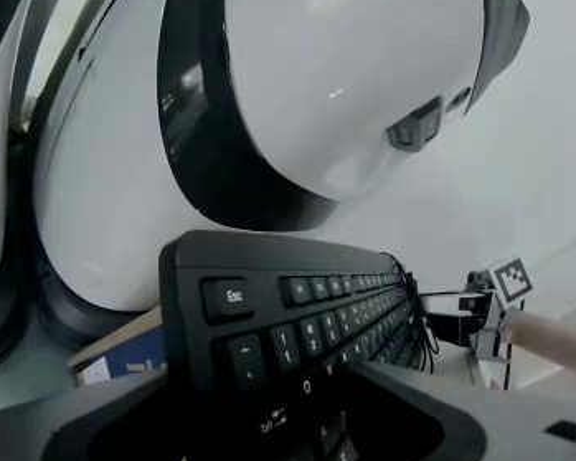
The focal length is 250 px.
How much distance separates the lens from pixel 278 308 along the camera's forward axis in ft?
0.341

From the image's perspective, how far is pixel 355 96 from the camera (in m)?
0.240

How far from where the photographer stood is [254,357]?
89 mm

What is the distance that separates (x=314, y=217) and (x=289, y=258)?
30.2 cm

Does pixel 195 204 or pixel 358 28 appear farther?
pixel 195 204

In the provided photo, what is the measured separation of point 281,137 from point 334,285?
0.175m

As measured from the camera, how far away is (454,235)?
0.682m

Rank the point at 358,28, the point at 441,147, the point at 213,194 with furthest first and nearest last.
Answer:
the point at 441,147 > the point at 213,194 > the point at 358,28

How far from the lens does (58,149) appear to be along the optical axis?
32.3cm

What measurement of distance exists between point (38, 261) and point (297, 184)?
0.572 m

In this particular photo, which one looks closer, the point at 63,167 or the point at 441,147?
the point at 63,167

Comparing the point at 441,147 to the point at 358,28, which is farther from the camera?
the point at 441,147

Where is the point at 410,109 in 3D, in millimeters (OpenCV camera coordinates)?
(154, -152, 285)

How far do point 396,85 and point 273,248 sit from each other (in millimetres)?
246

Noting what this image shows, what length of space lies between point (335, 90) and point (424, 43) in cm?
10.8

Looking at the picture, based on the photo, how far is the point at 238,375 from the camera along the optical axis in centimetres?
8.0

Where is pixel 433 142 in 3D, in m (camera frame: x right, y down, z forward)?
(0.340, -0.207, 0.532)

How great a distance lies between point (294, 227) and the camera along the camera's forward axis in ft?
1.326

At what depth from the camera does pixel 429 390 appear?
6.7 centimetres

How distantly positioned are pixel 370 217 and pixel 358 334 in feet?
1.626

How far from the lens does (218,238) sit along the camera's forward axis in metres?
0.098

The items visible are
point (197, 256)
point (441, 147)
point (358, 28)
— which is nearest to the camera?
point (197, 256)

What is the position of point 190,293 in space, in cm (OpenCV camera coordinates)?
(-3.5, 2.2, 8.3)
